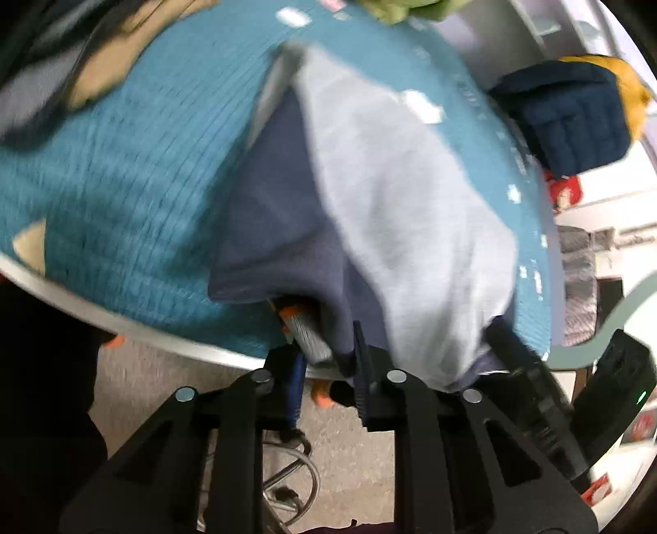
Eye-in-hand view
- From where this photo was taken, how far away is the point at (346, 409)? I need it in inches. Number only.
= 25.3
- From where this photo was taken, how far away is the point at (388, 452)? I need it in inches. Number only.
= 27.9
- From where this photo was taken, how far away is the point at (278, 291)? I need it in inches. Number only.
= 3.7
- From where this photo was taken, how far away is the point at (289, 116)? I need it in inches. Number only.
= 5.1
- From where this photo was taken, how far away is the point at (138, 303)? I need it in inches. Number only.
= 3.8
